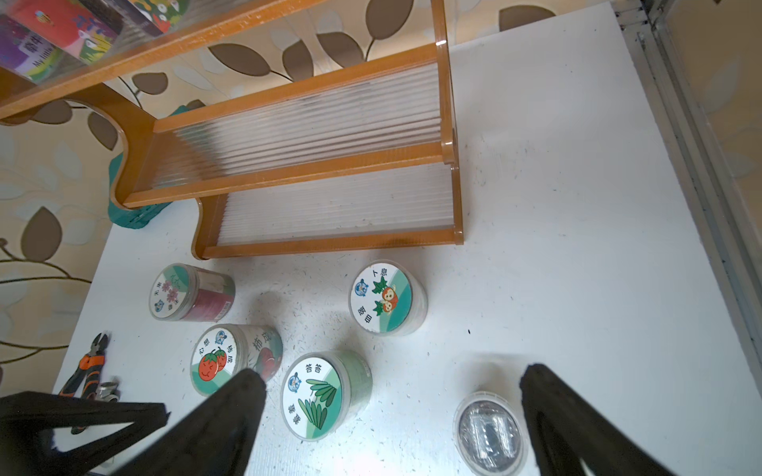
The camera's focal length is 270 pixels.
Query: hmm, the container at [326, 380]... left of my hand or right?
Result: left
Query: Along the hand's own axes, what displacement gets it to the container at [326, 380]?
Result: 6.9 cm to the left, then 18.6 cm down, then 13.6 cm forward
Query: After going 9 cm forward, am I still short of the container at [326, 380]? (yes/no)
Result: Yes
